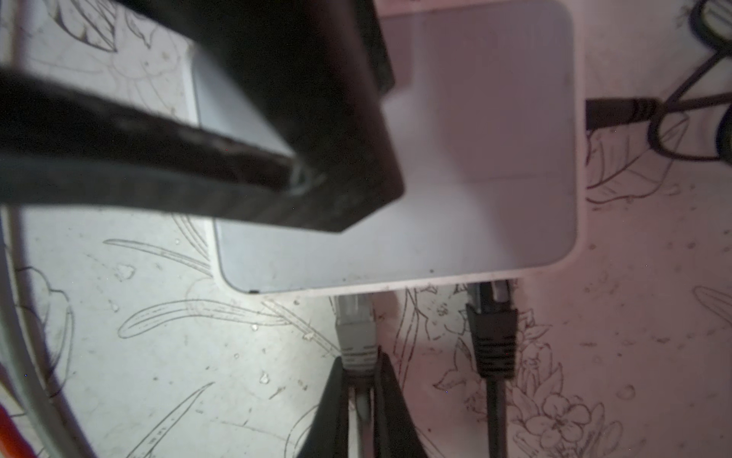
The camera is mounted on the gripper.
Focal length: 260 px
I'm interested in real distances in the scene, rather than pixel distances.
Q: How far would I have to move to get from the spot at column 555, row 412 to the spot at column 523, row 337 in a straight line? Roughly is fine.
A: ~31 mm
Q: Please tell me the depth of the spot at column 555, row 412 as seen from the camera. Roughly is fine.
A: Maybe 98 mm.
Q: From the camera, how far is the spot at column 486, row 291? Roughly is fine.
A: It's about 81 mm away.
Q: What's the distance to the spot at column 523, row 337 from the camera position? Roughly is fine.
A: I'd say 95 mm.
